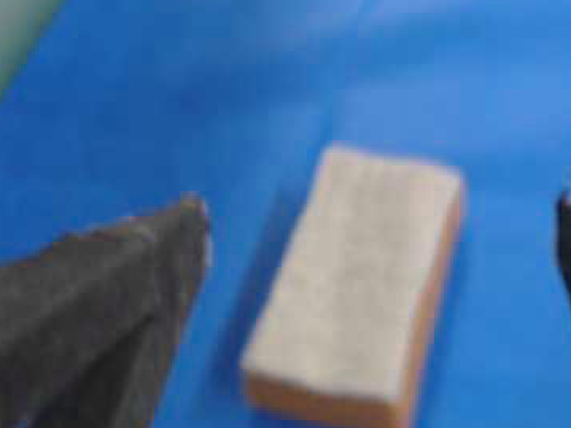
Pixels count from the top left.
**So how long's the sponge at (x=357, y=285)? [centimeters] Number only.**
10.0

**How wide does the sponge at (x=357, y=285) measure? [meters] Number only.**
0.059

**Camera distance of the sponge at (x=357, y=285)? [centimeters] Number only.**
33.9

